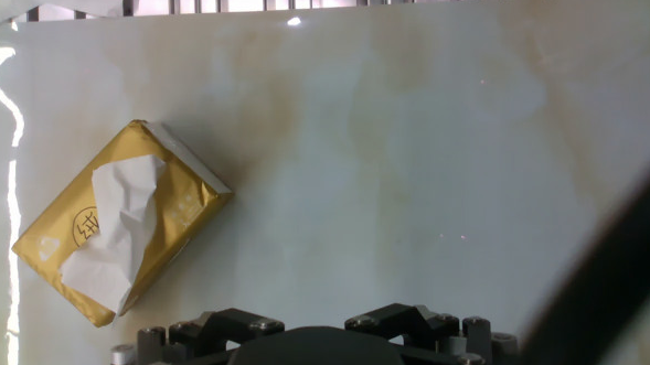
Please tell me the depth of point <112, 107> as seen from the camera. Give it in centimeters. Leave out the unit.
42.1
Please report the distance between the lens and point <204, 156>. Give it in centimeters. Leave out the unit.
42.3
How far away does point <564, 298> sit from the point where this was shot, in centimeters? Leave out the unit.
42.2
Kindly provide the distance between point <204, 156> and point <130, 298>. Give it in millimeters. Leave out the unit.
126
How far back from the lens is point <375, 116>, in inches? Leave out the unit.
16.6
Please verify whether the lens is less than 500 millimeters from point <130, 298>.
Yes
